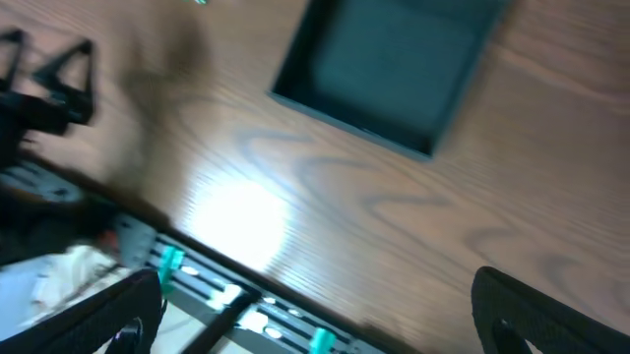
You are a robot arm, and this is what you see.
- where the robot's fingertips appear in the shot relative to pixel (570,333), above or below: above
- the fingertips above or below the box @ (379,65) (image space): below
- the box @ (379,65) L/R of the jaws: right
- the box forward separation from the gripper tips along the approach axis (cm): 37
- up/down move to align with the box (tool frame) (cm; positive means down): -3
